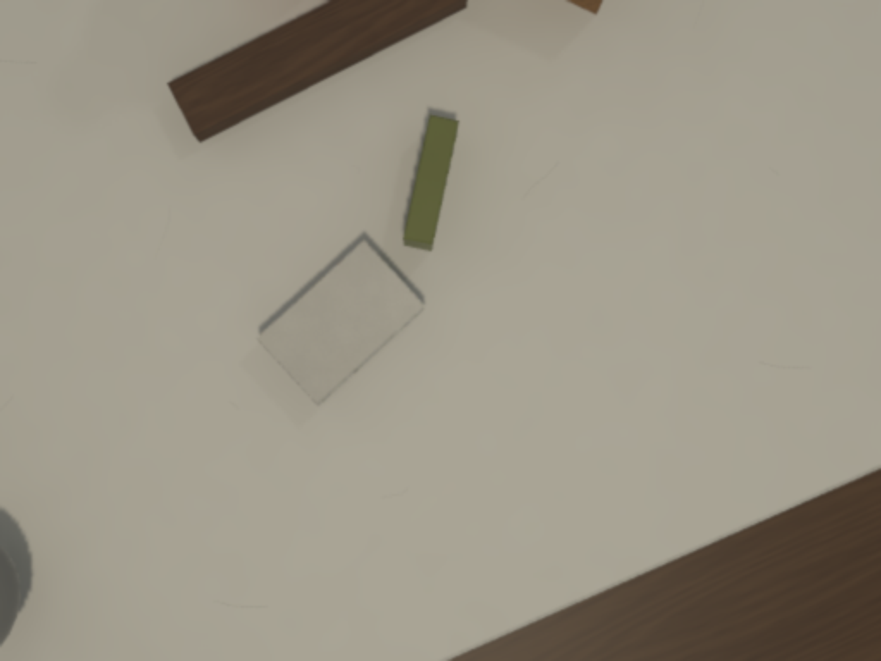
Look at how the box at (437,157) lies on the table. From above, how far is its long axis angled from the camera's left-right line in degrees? approximately 78°
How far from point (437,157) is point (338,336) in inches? approximately 4 inches
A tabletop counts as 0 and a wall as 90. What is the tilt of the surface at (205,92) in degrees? approximately 0°
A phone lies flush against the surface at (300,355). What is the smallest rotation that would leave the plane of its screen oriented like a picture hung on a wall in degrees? approximately 90°
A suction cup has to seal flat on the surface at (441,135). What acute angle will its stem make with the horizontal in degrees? approximately 90°
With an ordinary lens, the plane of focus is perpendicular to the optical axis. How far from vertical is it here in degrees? approximately 87°
